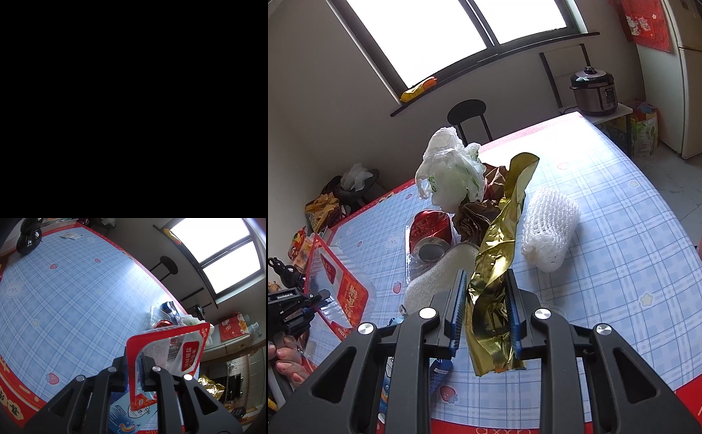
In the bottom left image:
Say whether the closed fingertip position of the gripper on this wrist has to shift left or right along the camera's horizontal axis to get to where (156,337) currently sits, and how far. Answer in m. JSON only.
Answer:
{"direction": "right", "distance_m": 0.024}

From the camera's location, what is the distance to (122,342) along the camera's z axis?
0.259 metres

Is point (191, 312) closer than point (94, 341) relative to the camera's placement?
No

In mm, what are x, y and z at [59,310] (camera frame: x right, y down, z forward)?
(-165, -31, 184)

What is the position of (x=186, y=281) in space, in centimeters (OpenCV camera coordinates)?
(72.9, -59.1, 117.8)

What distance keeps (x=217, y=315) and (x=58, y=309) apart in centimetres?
211.8

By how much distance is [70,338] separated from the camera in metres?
0.184

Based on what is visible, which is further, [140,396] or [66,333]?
[66,333]

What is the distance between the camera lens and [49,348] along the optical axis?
0.148 metres

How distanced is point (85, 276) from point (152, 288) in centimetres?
29.8

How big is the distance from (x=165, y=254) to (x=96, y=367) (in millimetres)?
1277

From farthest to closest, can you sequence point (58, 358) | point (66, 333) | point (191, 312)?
point (191, 312) > point (66, 333) > point (58, 358)

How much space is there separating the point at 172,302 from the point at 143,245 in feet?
3.087

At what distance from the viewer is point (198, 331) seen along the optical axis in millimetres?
112

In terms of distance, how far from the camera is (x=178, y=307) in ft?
1.798

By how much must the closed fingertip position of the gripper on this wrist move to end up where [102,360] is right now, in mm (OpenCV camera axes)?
(-67, 44, 81)

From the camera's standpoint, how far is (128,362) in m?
0.093

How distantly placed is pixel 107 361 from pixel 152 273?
1.305 meters

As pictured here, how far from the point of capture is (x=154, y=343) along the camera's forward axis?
0.103 m

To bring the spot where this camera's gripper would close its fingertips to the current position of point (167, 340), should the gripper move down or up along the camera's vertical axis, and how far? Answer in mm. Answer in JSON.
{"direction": "up", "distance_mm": 18}

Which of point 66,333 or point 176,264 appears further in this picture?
point 176,264

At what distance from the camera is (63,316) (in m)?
0.189

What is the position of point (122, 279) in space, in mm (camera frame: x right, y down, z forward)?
(-37, -163, 343)

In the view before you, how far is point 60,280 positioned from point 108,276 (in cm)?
16.1

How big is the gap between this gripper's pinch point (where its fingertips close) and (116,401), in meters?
0.125

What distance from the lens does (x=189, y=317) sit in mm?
329

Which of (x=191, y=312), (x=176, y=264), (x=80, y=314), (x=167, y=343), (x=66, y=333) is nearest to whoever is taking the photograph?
(x=167, y=343)
